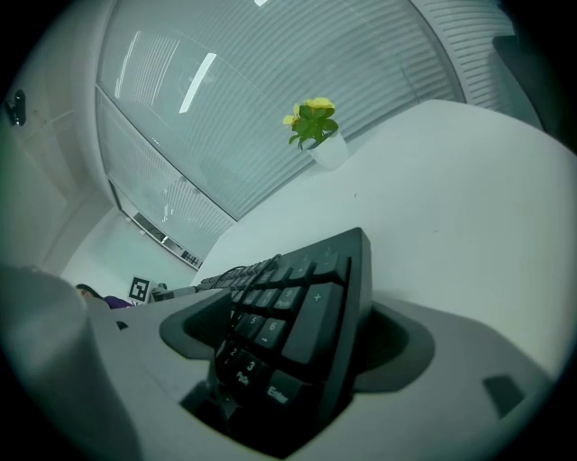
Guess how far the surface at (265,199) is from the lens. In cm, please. 58.8 centimetres
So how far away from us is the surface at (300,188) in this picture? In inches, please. 13.4 inches
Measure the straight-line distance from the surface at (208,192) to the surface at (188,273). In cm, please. 188.4 centimetres
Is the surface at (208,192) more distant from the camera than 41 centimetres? yes
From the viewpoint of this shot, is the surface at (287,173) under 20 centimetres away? no
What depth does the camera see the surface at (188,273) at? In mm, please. 1804 millimetres
